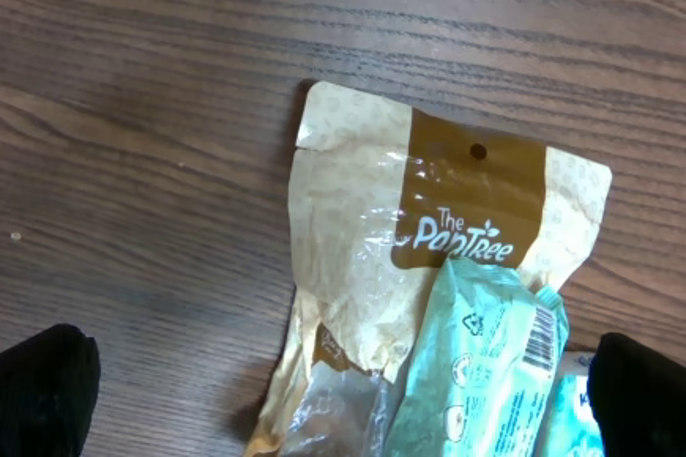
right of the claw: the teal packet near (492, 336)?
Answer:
Yes.
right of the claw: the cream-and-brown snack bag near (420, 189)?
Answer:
Yes.
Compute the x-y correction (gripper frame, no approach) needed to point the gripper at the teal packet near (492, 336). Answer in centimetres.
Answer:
6.1 centimetres right, 7.3 centimetres down.
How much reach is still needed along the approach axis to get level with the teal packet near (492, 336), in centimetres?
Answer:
Around 8.2 centimetres.
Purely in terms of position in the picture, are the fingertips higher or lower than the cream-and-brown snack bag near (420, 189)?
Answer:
Lower.
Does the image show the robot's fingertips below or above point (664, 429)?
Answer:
Above.
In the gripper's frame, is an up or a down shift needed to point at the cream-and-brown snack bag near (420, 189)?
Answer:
Down.
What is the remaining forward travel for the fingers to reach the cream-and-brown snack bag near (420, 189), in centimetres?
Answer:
Around 10.7 centimetres.
